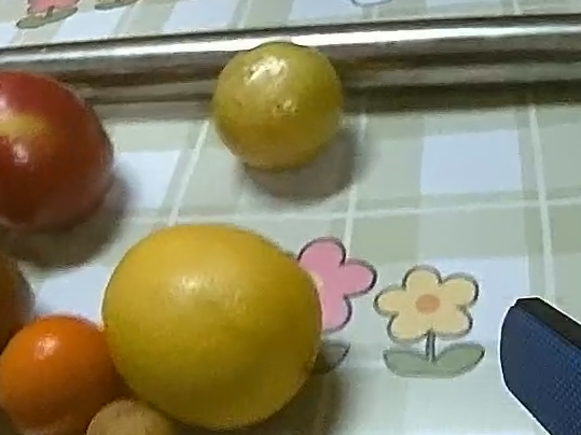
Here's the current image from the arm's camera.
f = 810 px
If every pixel's x were replaced by width minus x, which side would the shiny red apple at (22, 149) land on, right or left?
A: right
B: left
Answer: A
Would turning the camera right reduce the error in centring the shiny red apple?
A: yes
B: no
Answer: B
